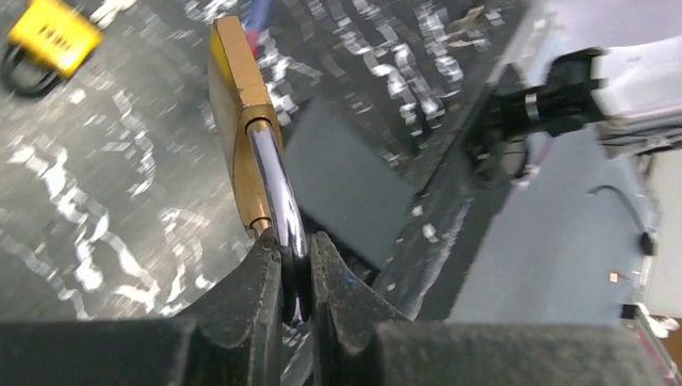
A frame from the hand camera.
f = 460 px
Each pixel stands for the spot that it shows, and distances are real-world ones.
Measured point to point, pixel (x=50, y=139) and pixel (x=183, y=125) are 10.1 centimetres apart.
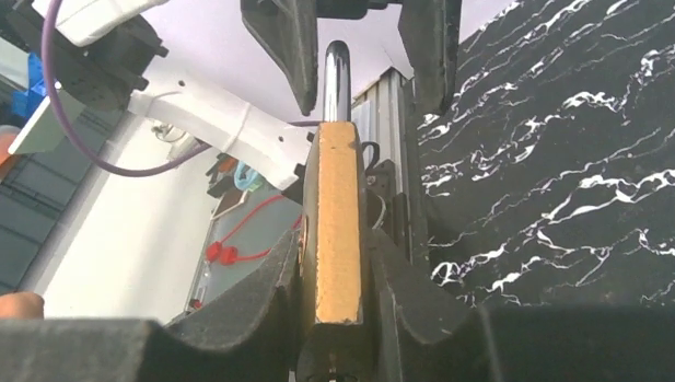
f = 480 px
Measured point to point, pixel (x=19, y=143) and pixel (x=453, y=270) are 87.9 centimetres apart.
